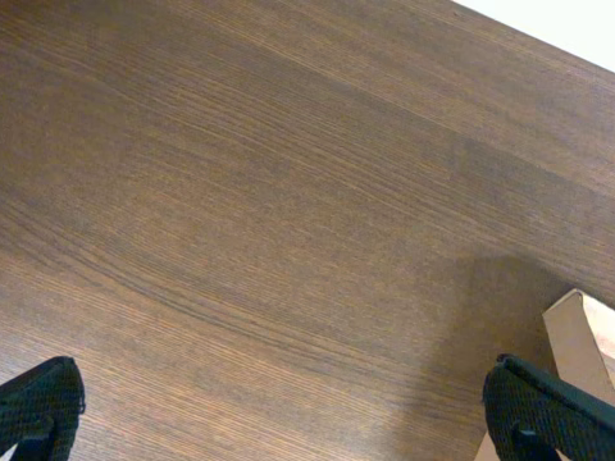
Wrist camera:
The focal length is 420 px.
the spot at column 341, row 92 observed depth	0.423 meters
the spot at column 165, row 18 ↔ the spot at column 341, row 92 distance	0.190 meters
the spot at column 224, row 195 distance from lens	0.384 meters
distance from camera to the spot at column 165, row 18	0.408 meters
range to the spot at column 162, row 101	0.391 meters
distance between the spot at column 162, row 101 and the spot at column 42, row 74	0.113 meters
the spot at column 42, row 74 camera distance	0.378 meters
